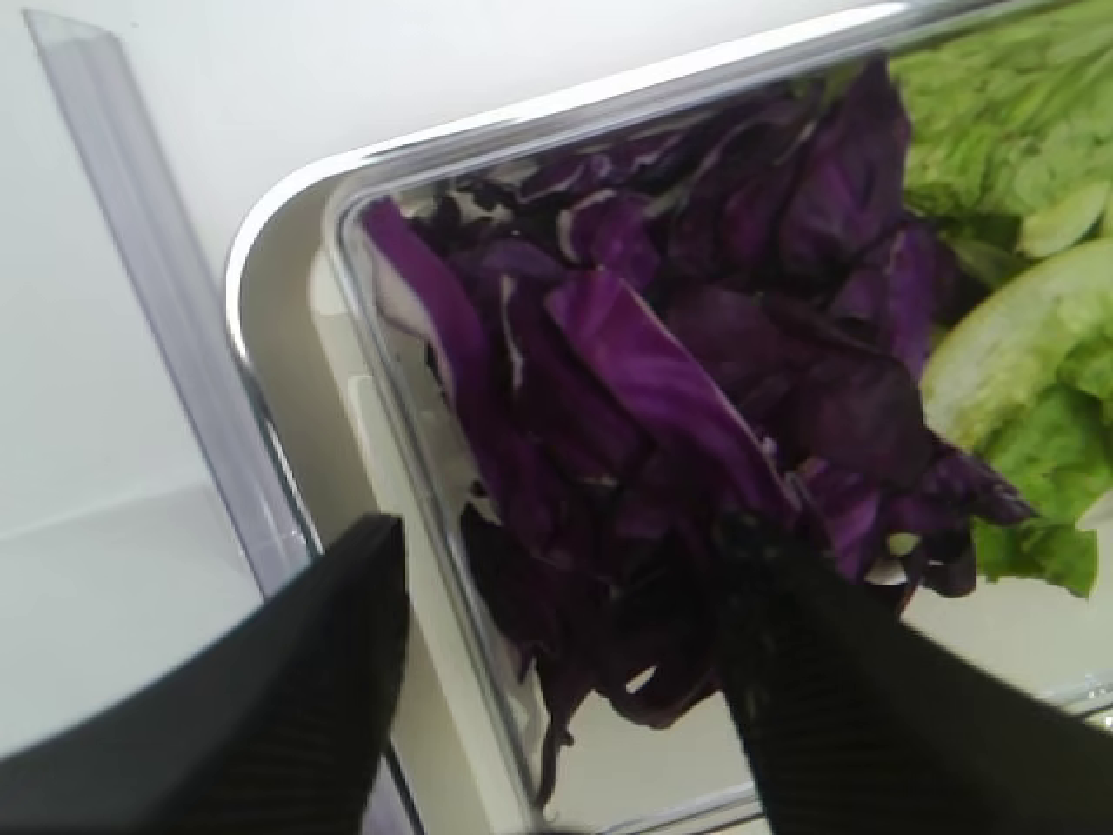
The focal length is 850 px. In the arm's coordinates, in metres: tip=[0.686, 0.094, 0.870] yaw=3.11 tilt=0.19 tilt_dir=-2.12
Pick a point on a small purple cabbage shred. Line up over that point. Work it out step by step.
Small purple cabbage shred: pixel (673, 326)
Where the gripper would land: (543, 482)
Error right in the image ≈ 0.026 m
Error up in the image ≈ 0.028 m
Image right, in the arm's axes = (cos(yaw), sin(yaw)) = (cos(3.11), sin(3.11)) = (-1.000, 0.032)
Image up, in the arm's axes = (-sin(yaw), cos(yaw)) = (-0.032, -1.000)
Move = error right × image right + error up × image up = 0.026 × (-1.000, 0.032) + 0.028 × (-0.032, -1.000) = (-0.027, -0.027) m
Goal = tip + move = (0.686, 0.094) + (-0.027, -0.027) = (0.659, 0.067) m
Distance to move = √((-0.027)² + (-0.027)²) = 0.038 m
Lined up already (within 0.02 m)? 0.038 ≥ 0.02, so no
